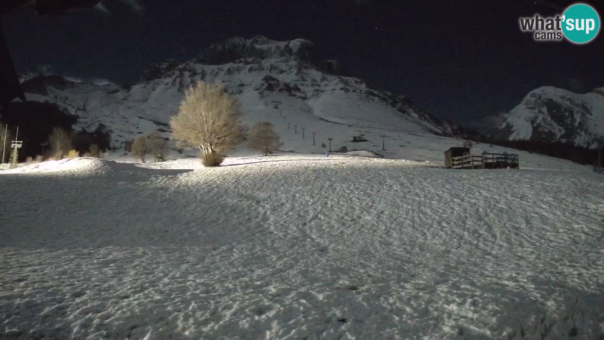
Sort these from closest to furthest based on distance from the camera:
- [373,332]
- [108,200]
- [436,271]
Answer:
[373,332]
[436,271]
[108,200]

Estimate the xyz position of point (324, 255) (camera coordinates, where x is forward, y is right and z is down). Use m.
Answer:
(12.83, 0.83, 3.20)

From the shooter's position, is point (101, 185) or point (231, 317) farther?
point (101, 185)

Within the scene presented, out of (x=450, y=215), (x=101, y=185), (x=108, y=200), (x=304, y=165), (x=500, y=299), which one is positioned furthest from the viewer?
(x=304, y=165)

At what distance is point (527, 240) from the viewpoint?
13414 mm

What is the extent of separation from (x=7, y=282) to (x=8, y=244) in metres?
5.21

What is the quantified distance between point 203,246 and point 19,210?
37.7ft

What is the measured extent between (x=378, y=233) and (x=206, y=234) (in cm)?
780

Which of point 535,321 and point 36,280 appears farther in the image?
point 36,280

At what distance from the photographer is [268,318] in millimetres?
7621

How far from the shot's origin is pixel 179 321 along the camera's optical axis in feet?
24.1

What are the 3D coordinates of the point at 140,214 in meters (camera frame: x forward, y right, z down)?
(18.36, -8.70, 2.38)

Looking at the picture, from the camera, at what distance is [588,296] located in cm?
842

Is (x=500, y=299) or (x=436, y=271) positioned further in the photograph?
(x=436, y=271)

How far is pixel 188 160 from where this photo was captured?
52.9 meters

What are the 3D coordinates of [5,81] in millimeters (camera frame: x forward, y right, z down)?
(1868, -1626, -485)

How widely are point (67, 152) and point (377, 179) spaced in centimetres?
7280

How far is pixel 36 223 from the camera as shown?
16094mm

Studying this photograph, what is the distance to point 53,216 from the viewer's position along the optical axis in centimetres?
1722

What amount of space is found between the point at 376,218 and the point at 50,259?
44.1 feet

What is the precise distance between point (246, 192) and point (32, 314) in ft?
51.7

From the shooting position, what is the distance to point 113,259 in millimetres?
11750

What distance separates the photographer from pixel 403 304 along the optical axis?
27.3ft
